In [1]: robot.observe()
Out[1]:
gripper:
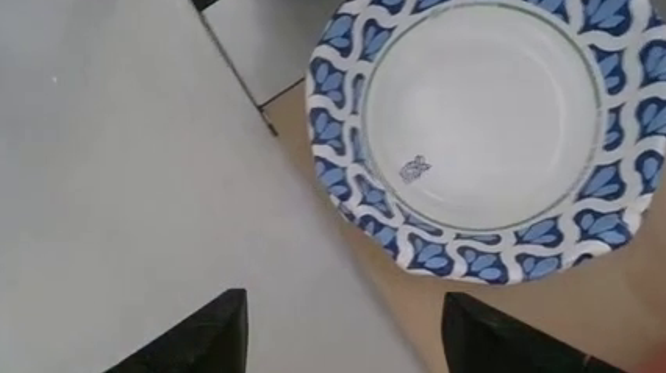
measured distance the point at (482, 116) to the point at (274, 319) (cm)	20
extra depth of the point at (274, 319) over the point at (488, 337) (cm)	28
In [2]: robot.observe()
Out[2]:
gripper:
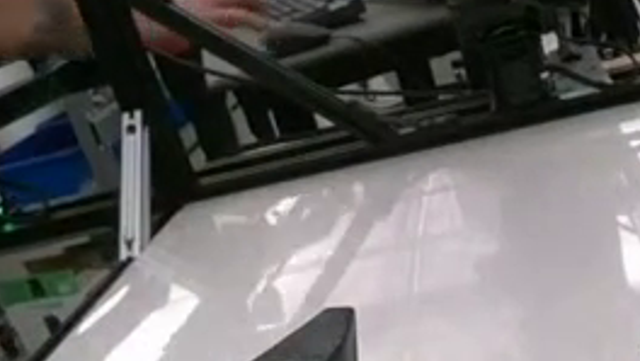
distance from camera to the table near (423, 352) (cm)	44
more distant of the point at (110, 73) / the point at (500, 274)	point at (110, 73)
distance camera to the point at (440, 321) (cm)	47
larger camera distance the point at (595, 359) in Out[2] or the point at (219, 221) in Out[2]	point at (219, 221) in Out[2]
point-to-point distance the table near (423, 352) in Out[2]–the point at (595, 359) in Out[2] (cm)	10
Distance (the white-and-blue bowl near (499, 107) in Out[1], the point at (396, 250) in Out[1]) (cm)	11
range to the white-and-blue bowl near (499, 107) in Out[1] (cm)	31
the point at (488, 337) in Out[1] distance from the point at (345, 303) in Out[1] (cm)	29
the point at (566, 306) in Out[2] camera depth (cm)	44
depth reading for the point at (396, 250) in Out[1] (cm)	26
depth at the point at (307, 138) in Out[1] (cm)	34
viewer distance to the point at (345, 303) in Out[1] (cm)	37
